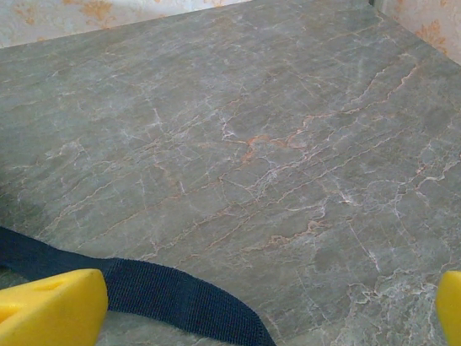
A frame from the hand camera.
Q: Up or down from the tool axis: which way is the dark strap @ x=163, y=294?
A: down
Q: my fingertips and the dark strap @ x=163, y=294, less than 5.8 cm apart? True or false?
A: false
